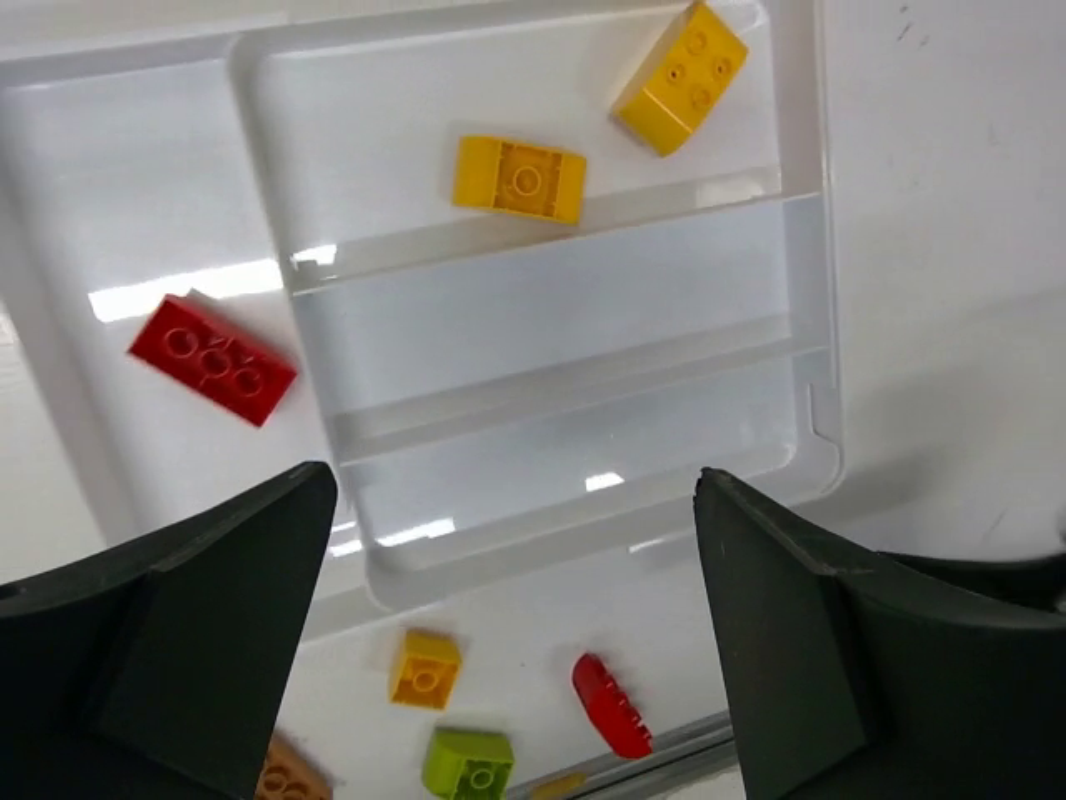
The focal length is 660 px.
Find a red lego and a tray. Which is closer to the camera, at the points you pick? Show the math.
Red lego: at (187, 342), depth ≈ 28.6 cm
Tray: at (517, 392), depth ≈ 34.8 cm
Compare the depths: 28.6 < 34.8
Answer: red lego
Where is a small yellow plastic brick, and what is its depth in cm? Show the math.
Position in the image: (505, 175)
Edge pixels: (457, 168), (582, 188)
Apparent span = √((582 − 457)² + (188 − 168)²) = 127 px
True span ≈ 5.9 cm
Depth = focal length × true span / apparent span = 660 × 5.9 / 127 = 30.7 cm
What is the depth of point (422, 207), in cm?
31.3
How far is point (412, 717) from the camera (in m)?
0.38
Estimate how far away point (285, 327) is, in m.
0.31
